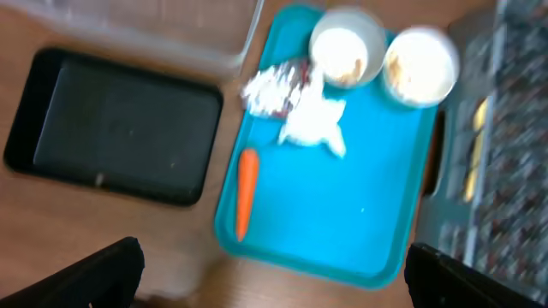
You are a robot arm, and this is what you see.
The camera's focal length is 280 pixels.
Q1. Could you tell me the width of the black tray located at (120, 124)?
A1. 18.9 cm

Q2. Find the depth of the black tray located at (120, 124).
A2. 42.2 cm

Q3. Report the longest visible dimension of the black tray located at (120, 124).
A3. 27.2 cm

